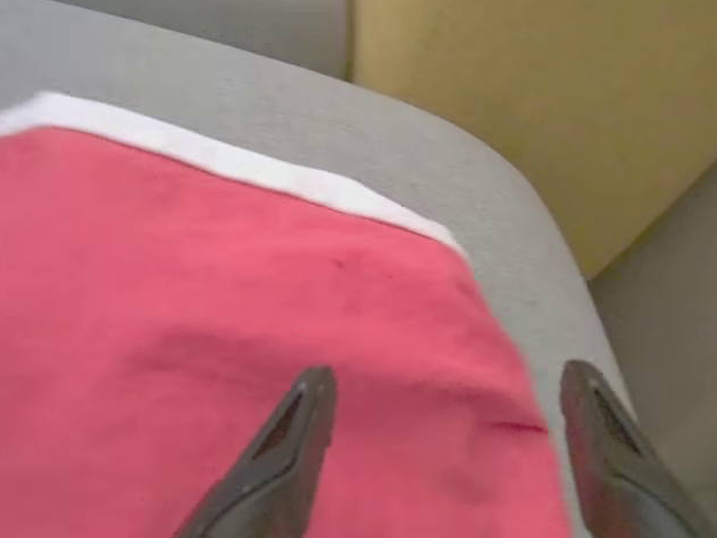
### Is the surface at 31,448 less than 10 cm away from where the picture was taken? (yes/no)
No.

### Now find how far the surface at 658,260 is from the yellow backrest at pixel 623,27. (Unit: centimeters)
26.3 cm.

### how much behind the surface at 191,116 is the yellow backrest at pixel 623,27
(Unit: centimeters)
10.4 cm.

